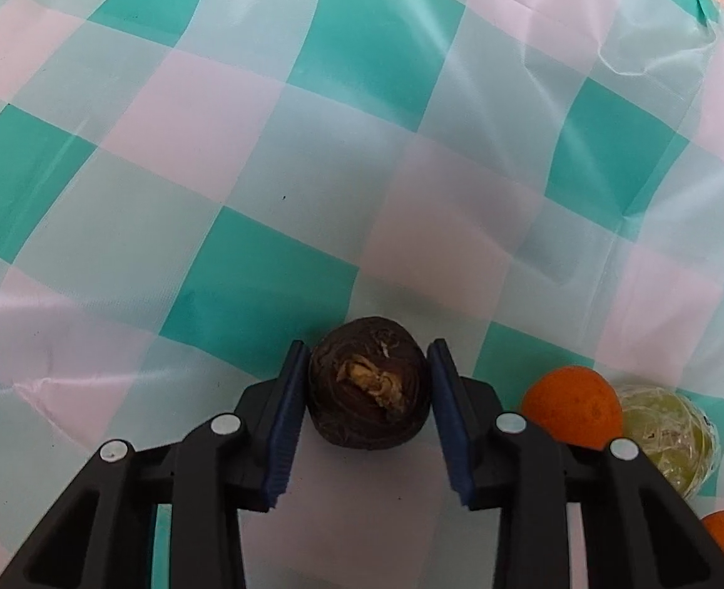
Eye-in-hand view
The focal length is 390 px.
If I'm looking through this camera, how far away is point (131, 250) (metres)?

0.107m or so.

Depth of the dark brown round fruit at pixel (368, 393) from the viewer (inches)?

Somewhere near 4.0in.

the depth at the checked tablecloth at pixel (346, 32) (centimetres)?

Its depth is about 12.1cm.

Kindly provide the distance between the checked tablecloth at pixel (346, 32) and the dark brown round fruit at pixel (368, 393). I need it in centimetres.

About 12.7cm.

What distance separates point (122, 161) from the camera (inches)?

I'd estimate 4.5in.

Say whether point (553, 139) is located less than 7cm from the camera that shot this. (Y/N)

N.

